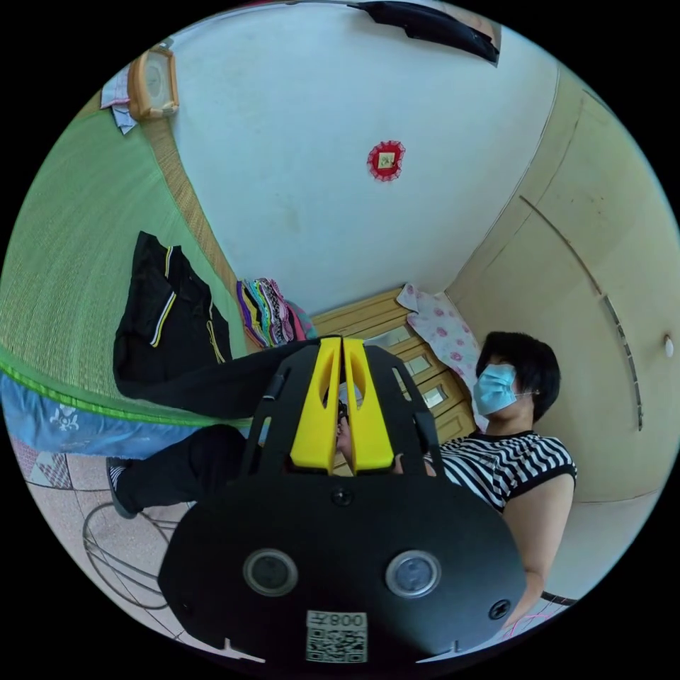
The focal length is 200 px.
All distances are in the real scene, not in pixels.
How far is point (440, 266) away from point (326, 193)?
2.007m

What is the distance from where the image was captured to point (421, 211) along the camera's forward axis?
149.4 cm

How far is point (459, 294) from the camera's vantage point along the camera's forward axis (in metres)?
2.993

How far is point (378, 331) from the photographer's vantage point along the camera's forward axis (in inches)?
92.06

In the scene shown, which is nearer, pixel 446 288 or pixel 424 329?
pixel 424 329

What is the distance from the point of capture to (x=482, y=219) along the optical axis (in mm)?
1759

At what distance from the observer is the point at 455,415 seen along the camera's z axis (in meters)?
2.018

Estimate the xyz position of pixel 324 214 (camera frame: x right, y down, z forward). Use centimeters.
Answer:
(-14.1, -92.9, 125.3)

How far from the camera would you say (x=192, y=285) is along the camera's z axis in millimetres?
603

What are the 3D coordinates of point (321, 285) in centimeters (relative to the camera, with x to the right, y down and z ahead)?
(-22.3, -59.6, 198.3)

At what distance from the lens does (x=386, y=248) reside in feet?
5.994

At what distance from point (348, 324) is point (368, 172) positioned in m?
1.609

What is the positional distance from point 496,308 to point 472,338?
25.67 inches

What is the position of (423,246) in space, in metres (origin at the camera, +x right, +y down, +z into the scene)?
(0.891, -1.092, 1.963)

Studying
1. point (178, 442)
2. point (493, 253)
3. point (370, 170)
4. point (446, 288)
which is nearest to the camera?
point (178, 442)

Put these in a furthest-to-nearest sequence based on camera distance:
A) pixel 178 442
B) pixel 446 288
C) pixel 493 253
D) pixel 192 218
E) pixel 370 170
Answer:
pixel 446 288
pixel 493 253
pixel 370 170
pixel 192 218
pixel 178 442

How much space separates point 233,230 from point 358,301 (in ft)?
5.660

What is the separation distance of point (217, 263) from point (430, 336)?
7.304ft

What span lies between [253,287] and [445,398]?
2275mm

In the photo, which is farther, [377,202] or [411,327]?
[411,327]

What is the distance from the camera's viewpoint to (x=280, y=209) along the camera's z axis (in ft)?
3.553

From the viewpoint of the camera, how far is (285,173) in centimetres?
87.3

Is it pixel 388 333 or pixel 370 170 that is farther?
pixel 388 333
